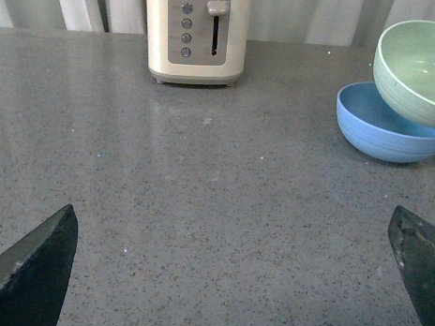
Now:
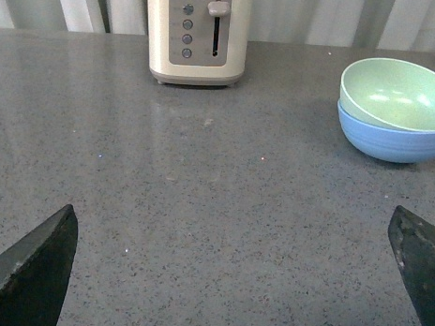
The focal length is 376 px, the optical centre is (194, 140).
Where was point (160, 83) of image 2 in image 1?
[159, 83]
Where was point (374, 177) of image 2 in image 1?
[373, 176]
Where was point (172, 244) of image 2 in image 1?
[171, 244]
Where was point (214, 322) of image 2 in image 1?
[213, 322]
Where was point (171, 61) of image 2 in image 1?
[170, 60]
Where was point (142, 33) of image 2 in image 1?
[140, 32]
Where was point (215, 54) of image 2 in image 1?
[214, 53]
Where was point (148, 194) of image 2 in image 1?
[147, 193]
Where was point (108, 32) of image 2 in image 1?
[107, 31]
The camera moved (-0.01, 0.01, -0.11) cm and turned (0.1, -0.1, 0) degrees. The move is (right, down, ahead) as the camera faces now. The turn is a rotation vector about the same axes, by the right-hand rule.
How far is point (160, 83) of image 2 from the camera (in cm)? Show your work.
Same point in image 1: (159, 83)
Lens distortion: small
Corrected for the turn = (159, 83) rotated by (-0.1, 0.1, 0) degrees = (160, 84)
Shift in y = 84 - 83 = 1 px, too small to triangulate
Depth by eye ≈ 59.4 cm
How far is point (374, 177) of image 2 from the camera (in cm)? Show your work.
Same point in image 1: (373, 176)
Lens distortion: small
Corrected for the turn = (373, 176) rotated by (-0.1, 0.1, 0) degrees = (374, 177)
Shift in x = 374 - 374 = 0 px, too small to triangulate
Depth by eye ≈ 40.6 cm
